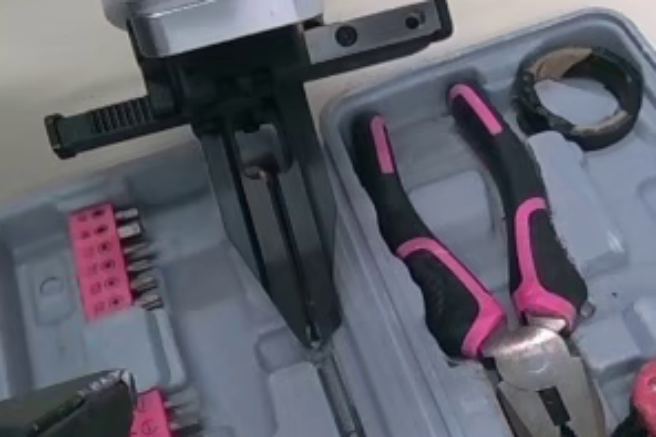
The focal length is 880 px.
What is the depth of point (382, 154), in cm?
29.8
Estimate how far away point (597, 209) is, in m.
0.282
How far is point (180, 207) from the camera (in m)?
0.307
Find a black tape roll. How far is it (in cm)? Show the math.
Pixel: (615, 72)
Opposite edges: (520, 77), (639, 112)
Span in the image = √((639 − 520)² + (112 − 77)²) = 124 px
Physical span ≈ 4.3 cm
Depth = focal length × physical span / span in the image = 880 × 4.3 / 124 = 30.5 cm
